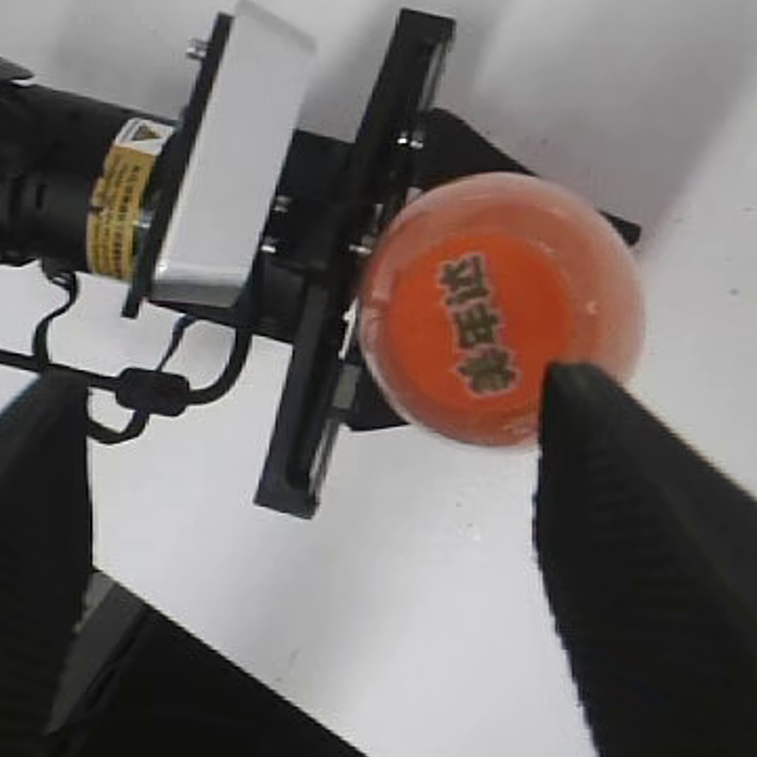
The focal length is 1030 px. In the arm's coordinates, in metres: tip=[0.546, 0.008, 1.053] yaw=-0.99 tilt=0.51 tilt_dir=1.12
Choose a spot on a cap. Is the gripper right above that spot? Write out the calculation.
Cap: pixel (497, 308)
Where the gripper would land: (395, 386)
Gap right in the picture ≈ 0.017 m
Gap up in the picture ≈ 0.014 m
Picture right, in the arm's axes = (cos(yaw), sin(yaw)) = (cos(-0.99), sin(-0.99)) = (0.549, -0.836)
Picture up, in the arm's axes = (-sin(yaw), cos(yaw)) = (0.836, 0.549)
Move = gap right × picture right + gap up × picture up = 0.017 × (0.549, -0.836) + 0.014 × (0.836, 0.549) = (0.021, -0.007) m
Target = tip + move = (0.546, 0.008) + (0.021, -0.007) = (0.567, 0.001) m
Length of the move = √(0.021² + (-0.007)²) = 0.022 m
Lined up (within 0.02 m)? 0.022 ≥ 0.02, so no
